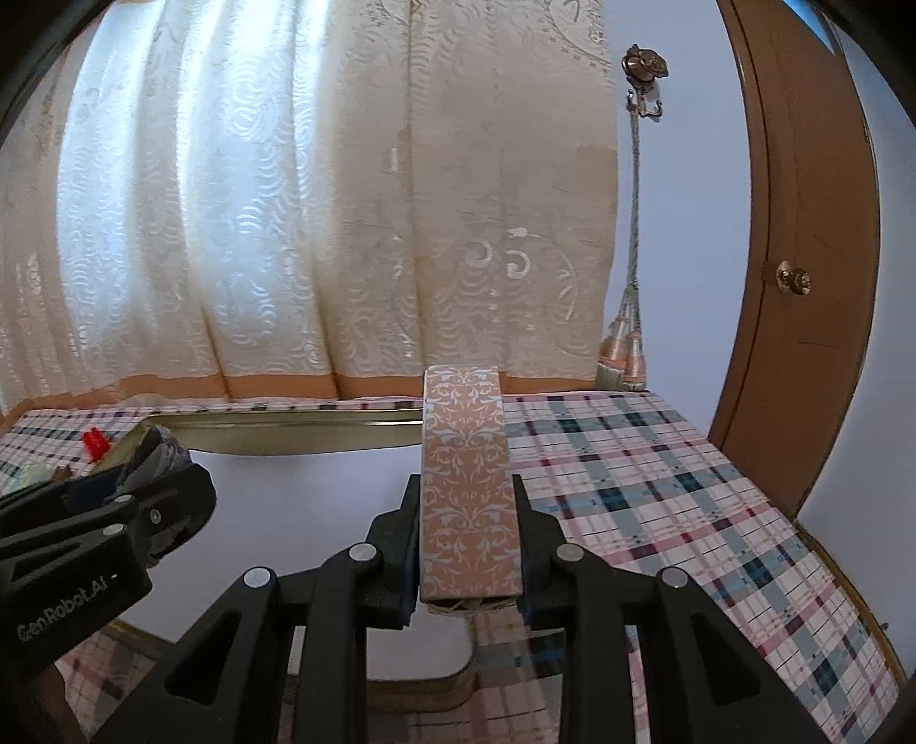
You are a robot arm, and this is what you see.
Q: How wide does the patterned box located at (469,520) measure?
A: 24 mm.
